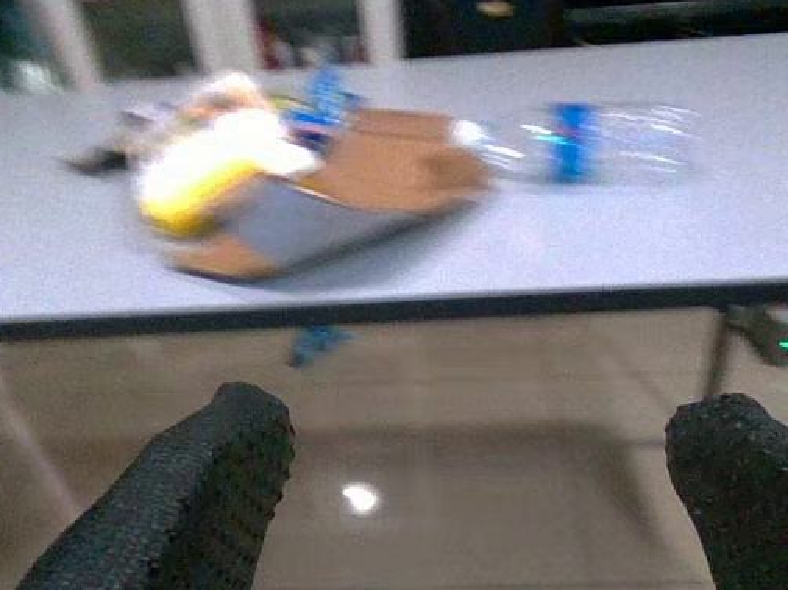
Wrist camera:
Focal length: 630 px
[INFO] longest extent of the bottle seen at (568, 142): 6.1 inches
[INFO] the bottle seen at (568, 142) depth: 16.4 inches
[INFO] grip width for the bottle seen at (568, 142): 2.0 inches
